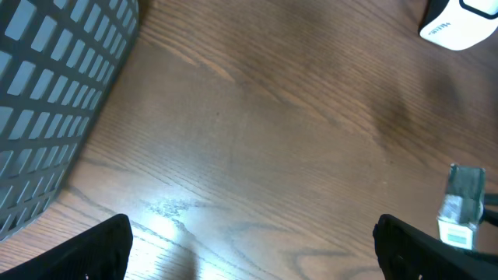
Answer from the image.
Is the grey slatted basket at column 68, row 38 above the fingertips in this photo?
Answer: Yes.
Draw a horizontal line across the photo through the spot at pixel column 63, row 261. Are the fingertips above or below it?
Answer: In the photo, the fingertips are above the spot at pixel column 63, row 261.
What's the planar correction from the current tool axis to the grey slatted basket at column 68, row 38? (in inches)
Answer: The gripper should go 6.1 in left and 2.2 in up.
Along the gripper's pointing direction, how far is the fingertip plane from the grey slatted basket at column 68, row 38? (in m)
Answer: It's 0.156 m.
